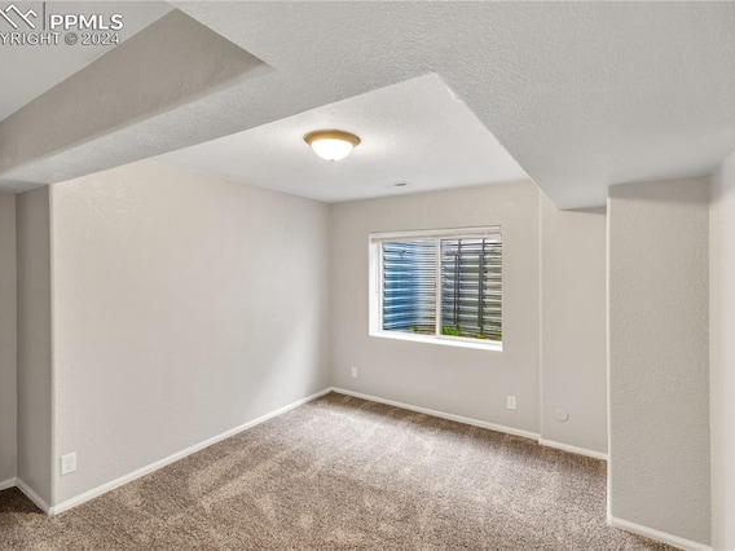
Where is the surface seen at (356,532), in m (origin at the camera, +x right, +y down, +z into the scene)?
(-0.06, 1.50, 2.26)

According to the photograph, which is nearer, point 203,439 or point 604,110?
point 604,110

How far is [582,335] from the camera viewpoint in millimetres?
3181

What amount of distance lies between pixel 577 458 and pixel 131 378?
139 inches

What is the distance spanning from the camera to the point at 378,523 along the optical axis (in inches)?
91.8

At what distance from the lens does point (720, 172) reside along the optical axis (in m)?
1.75

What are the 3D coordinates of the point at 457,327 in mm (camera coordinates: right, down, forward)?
(983, 572, 4179)

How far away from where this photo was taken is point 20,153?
200cm

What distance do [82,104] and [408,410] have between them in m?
3.72

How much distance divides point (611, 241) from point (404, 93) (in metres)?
1.47

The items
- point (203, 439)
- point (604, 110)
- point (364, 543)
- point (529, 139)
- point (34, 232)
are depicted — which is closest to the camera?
point (604, 110)

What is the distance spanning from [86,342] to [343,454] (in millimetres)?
2053

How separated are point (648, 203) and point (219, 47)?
2.23 meters

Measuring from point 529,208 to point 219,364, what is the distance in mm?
3122

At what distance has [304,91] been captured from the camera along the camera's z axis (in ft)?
3.59

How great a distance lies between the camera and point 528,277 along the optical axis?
3505 millimetres

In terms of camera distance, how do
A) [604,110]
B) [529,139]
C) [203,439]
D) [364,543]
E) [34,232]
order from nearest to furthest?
[604,110]
[529,139]
[364,543]
[34,232]
[203,439]

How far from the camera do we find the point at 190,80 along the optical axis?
1187 millimetres

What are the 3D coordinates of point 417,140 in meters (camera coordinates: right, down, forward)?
(0.32, -0.85, 2.42)

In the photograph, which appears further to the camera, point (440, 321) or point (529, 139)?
point (440, 321)

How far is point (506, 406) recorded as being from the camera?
361 cm

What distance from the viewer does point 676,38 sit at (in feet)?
2.55
